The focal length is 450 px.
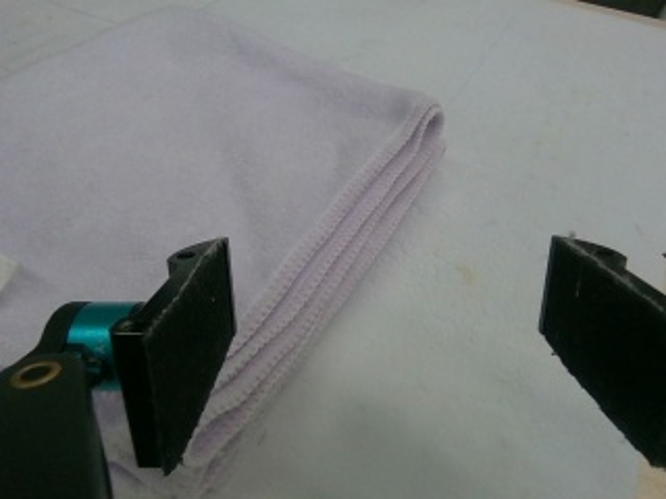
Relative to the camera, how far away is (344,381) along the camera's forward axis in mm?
150

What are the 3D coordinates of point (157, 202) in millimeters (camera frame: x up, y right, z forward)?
(21, -77, 200)

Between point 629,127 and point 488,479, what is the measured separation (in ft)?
0.716

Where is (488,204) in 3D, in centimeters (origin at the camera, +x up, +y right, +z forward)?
(2.0, 7.1, 20.6)

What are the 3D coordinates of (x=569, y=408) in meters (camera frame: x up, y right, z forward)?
(-0.052, 0.077, 0.145)

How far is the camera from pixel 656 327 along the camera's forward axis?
0.068 meters

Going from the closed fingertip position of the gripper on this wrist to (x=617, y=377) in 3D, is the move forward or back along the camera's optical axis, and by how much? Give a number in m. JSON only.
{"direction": "back", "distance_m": 0.036}

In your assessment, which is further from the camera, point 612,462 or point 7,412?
point 612,462

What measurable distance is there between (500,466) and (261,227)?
123mm

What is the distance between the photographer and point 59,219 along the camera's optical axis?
19.2 cm

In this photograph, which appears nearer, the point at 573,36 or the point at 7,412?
the point at 7,412

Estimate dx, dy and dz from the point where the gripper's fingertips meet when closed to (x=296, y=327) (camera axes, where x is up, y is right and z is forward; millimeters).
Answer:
(-21, -24, 49)

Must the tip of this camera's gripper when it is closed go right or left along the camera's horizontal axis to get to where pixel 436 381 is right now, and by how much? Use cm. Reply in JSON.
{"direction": "right", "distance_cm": 2.4}

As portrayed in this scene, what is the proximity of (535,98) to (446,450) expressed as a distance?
0.714 feet

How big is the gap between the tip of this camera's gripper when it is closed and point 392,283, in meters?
0.065

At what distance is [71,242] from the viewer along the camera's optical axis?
184 millimetres

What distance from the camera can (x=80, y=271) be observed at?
0.175 metres

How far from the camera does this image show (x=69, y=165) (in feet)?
0.702

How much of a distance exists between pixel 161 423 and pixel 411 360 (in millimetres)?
102

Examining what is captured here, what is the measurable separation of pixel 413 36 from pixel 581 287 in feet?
0.913

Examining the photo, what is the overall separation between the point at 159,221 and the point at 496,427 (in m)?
0.151

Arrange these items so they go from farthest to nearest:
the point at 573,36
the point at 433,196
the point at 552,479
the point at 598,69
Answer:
the point at 573,36, the point at 598,69, the point at 433,196, the point at 552,479

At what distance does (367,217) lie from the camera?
190 millimetres

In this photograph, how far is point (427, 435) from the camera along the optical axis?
5.45 inches

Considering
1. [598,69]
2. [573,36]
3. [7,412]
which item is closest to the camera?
[7,412]

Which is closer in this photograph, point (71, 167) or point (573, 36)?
point (71, 167)

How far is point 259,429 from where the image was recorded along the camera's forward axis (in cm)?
13.9
